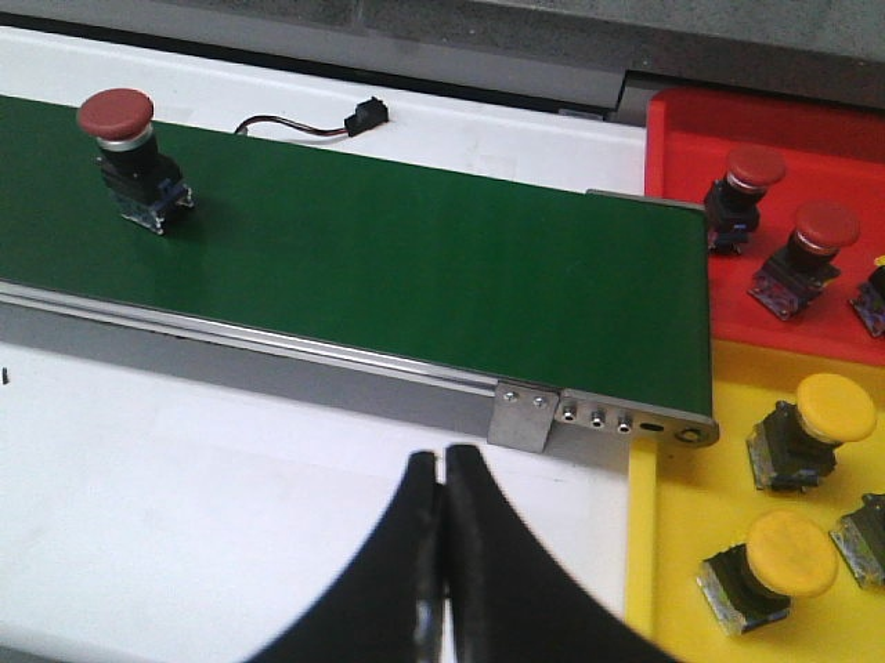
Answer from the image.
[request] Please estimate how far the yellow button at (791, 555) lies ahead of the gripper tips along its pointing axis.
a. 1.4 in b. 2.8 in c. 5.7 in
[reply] c
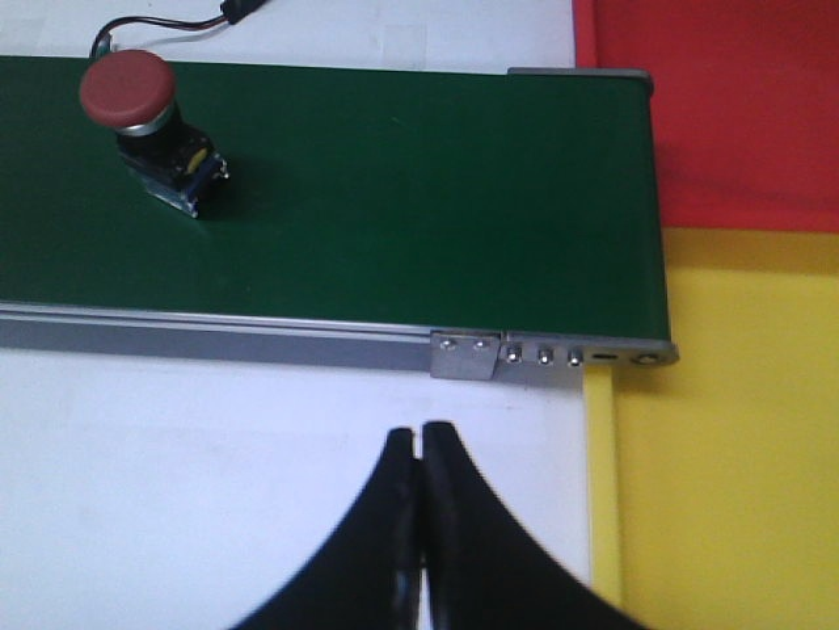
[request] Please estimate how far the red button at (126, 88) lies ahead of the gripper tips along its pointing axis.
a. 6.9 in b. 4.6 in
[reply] a
